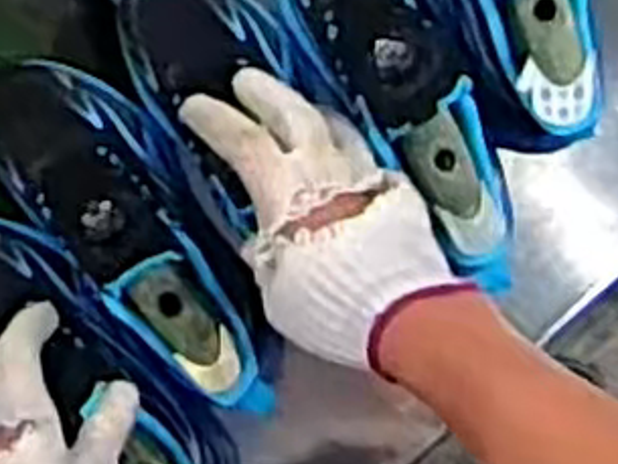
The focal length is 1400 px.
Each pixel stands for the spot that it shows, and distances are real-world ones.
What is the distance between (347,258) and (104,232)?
0.136m

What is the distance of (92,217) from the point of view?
2.374ft

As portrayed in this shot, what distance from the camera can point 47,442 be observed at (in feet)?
2.242

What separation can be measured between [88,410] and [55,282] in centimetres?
10.5

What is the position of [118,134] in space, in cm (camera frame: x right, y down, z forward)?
(-10.9, -5.6, 79.5)

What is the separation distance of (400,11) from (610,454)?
32.6 centimetres

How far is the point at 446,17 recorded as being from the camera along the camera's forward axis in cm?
79.7

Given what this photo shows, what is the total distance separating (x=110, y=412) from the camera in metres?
0.717

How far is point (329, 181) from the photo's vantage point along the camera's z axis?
700 mm

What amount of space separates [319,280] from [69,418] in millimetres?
154

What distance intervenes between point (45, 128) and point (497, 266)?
26.2cm

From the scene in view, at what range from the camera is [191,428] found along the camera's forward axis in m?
0.796

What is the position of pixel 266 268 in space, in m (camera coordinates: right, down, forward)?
(-0.021, 0.018, 0.694)

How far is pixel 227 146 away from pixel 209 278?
85mm

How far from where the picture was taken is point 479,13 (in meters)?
0.765

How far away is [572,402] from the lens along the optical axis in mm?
574

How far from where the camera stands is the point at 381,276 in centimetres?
66.1

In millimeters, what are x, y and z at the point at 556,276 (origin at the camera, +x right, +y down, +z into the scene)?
(151, 27, 887)
